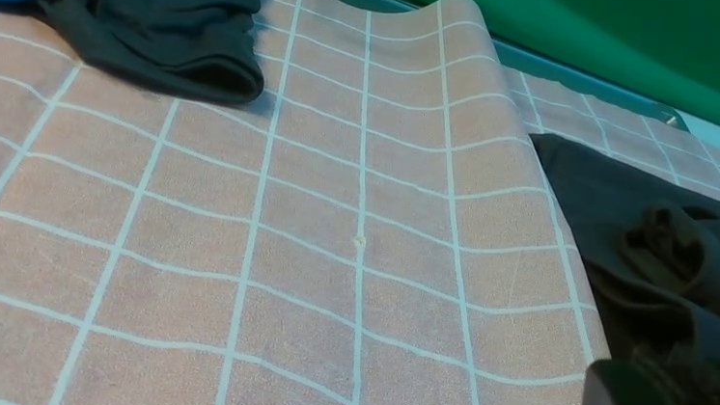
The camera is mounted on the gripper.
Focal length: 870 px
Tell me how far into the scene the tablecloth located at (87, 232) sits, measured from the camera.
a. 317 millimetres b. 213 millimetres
a
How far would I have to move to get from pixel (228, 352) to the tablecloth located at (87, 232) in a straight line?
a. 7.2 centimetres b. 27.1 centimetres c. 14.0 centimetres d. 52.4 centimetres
a
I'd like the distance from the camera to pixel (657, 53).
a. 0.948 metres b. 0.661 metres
b
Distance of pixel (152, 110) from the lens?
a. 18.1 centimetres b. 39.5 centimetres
b
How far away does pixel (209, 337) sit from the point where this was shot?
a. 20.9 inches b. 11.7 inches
b
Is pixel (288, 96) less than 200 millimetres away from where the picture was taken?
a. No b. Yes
a
